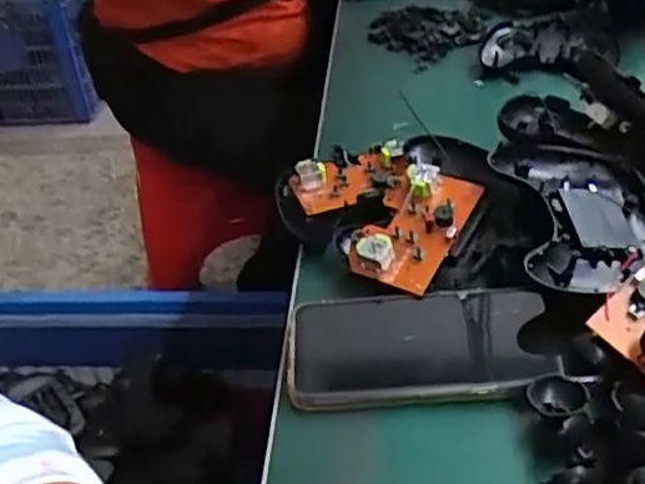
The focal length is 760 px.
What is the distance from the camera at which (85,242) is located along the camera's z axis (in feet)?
6.626

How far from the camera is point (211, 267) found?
6.260 ft

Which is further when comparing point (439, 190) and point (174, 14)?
point (174, 14)

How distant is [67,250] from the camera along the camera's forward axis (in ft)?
6.556

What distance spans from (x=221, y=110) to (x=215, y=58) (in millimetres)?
108

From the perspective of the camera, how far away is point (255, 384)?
1087 millimetres

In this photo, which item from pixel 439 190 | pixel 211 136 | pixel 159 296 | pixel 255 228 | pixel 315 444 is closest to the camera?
pixel 315 444

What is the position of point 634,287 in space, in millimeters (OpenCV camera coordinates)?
(162, 24, 398)

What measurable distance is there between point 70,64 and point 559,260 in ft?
7.859

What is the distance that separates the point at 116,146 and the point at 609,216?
8.178ft

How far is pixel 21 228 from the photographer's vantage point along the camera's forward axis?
2110mm

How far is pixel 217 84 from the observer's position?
1088mm

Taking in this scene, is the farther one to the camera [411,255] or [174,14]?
[174,14]

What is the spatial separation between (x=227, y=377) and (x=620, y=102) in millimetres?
701

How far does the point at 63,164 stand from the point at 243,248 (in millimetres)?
805

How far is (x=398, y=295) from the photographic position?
0.452 metres

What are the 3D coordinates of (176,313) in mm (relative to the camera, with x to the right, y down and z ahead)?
(-202, 99, 1038)

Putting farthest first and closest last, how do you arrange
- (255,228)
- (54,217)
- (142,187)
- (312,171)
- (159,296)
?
(54,217), (255,228), (142,187), (159,296), (312,171)

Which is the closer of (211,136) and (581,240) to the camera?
(581,240)

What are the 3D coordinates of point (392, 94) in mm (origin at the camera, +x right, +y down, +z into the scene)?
(75, -160, 820)

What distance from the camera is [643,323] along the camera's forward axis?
0.385 m

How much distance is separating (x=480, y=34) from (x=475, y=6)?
0.107 metres

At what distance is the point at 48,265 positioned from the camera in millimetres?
1953
